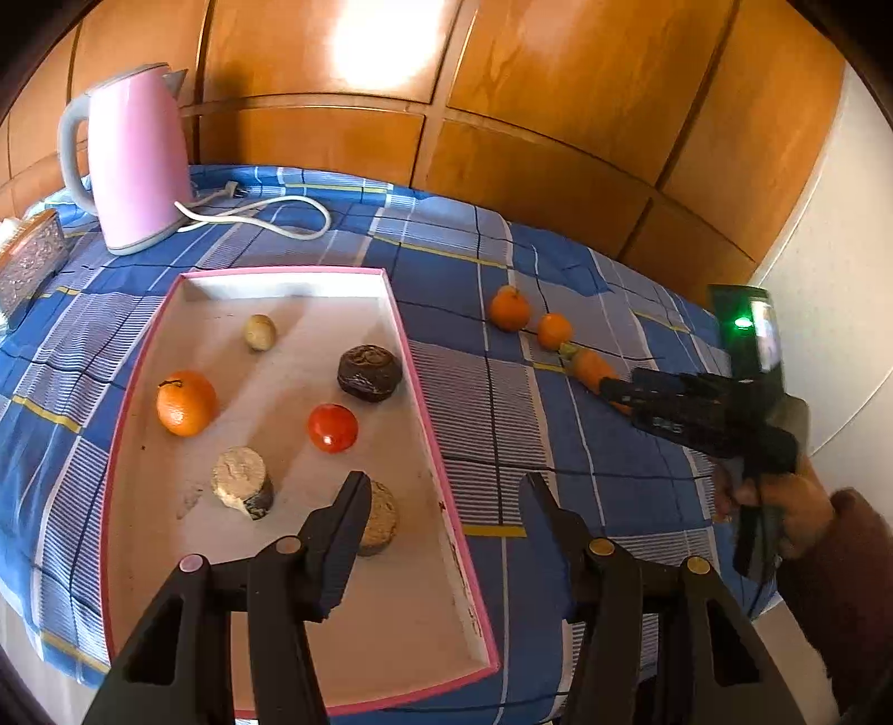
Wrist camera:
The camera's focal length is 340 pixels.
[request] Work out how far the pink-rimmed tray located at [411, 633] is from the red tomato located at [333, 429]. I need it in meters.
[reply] 0.119
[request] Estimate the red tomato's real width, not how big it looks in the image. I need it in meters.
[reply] 0.029
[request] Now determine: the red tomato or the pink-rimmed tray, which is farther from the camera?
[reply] red tomato
